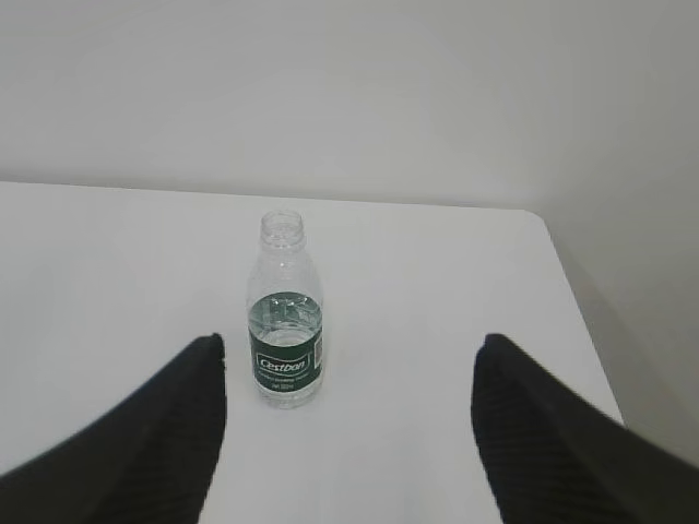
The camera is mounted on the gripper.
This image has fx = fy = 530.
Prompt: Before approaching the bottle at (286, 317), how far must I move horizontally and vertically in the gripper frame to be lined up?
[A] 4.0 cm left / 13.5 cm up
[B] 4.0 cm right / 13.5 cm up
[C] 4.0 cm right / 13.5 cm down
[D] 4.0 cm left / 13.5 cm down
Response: D

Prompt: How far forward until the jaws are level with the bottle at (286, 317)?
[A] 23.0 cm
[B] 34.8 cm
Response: A

